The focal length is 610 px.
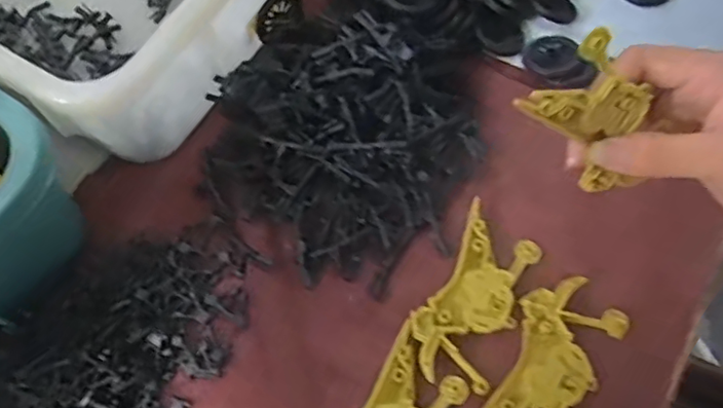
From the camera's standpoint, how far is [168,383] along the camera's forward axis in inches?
13.04

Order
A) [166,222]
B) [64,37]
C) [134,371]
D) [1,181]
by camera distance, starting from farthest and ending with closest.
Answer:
[64,37] > [166,222] > [134,371] > [1,181]

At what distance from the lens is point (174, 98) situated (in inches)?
14.22

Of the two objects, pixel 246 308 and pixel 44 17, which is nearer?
pixel 246 308

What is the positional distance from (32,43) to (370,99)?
0.250 metres

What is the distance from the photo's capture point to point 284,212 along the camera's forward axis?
1.200 feet

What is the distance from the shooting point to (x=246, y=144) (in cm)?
37.4

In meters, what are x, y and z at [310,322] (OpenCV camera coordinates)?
(-0.029, 0.067, 0.345)

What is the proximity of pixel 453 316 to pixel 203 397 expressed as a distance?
143mm

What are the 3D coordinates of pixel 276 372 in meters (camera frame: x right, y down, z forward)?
(-0.046, 0.092, 0.332)

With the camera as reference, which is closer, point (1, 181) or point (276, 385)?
point (1, 181)

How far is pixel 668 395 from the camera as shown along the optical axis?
0.336 meters

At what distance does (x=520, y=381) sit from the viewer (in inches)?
12.70

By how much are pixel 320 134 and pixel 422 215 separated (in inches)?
3.16

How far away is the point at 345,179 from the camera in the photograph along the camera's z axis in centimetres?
36.6

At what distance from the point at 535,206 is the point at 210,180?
0.660ft

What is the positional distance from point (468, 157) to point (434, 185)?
0.092 feet

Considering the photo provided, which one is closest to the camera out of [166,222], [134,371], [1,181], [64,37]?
[1,181]

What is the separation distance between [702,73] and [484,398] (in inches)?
7.50

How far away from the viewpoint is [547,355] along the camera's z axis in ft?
1.075

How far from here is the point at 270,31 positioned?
0.406m

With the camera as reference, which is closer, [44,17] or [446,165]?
[446,165]

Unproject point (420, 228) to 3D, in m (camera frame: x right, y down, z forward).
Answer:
(0.035, 0.015, 0.360)
